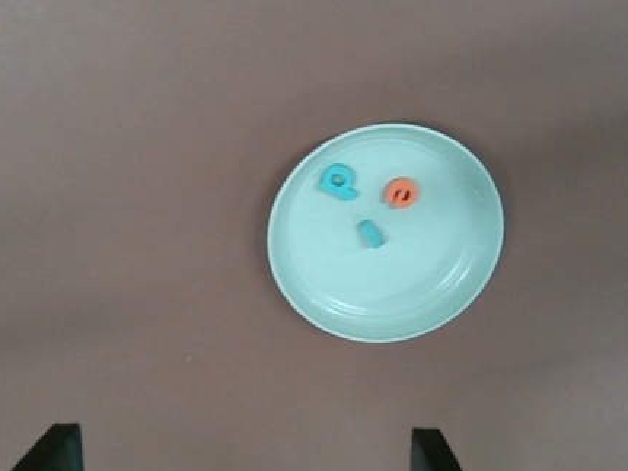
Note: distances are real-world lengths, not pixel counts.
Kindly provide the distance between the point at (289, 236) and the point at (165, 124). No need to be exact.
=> 14cm.
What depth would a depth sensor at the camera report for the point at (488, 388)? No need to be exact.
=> 57cm.
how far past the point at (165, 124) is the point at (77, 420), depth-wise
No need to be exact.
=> 11cm.
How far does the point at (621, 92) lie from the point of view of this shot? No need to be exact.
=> 47cm.
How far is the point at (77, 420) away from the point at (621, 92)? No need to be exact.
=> 58cm.
